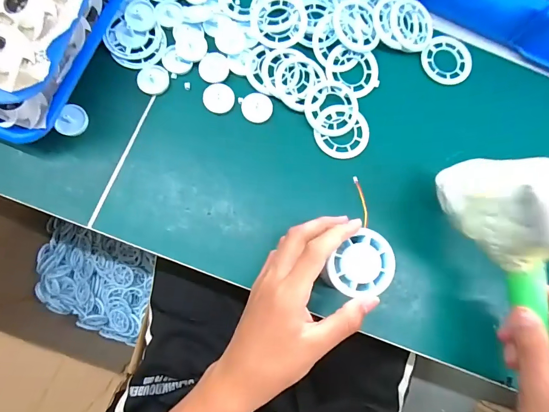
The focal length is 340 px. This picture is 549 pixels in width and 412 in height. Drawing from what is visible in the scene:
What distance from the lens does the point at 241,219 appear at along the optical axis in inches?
13.21

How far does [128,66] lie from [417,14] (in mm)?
317

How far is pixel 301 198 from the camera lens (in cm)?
35.2

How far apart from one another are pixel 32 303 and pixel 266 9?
912 mm

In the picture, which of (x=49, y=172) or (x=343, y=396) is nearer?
(x=49, y=172)

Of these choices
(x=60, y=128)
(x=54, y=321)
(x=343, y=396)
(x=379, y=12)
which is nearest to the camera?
(x=60, y=128)

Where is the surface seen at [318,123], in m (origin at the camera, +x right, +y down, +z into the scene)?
(0.045, -0.086, 0.351)

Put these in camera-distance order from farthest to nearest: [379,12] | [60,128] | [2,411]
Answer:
[2,411], [379,12], [60,128]

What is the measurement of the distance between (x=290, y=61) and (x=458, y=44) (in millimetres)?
200

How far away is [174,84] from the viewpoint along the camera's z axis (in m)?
0.35

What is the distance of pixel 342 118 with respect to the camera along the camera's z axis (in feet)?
1.17

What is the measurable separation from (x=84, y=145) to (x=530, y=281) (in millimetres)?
416

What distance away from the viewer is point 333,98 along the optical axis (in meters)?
0.36

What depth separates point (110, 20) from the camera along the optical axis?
1.115ft

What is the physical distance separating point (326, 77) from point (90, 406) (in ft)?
2.07

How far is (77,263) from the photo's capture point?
85.0 centimetres

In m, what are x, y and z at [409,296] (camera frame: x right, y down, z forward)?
(0.135, 0.090, 0.336)

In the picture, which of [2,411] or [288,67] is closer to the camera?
[288,67]

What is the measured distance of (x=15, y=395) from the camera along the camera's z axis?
22.00 inches

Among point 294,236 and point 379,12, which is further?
point 379,12

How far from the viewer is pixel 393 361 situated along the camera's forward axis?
0.51 m

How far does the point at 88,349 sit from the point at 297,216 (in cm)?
95.9

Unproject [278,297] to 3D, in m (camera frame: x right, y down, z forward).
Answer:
(0.003, 0.070, 0.256)
